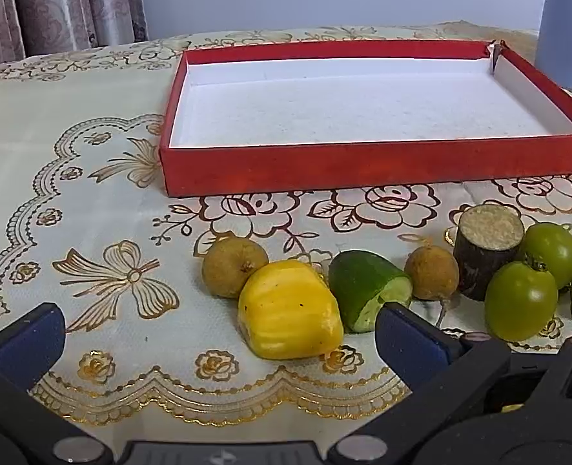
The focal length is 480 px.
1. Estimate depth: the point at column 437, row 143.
The distance between the lens and the point at column 437, row 143 is 27.9 centimetres.
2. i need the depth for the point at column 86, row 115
The point at column 86, row 115 has a depth from the camera of 39.0 centimetres.
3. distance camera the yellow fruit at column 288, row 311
The distance between the camera and the yellow fruit at column 288, row 311 comes out to 19.7 centimetres.
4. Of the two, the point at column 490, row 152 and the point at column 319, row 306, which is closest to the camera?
Of the point at column 319, row 306 and the point at column 490, row 152, the one nearer the lens is the point at column 319, row 306.
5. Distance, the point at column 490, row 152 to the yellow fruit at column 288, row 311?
The point at column 490, row 152 and the yellow fruit at column 288, row 311 sit about 17.7 centimetres from each other.
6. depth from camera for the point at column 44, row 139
The point at column 44, row 139 lies at roughly 35.8 centimetres from the camera.
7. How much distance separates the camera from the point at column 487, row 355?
Judging by eye, the point at column 487, row 355 is 9.5 centimetres from the camera.
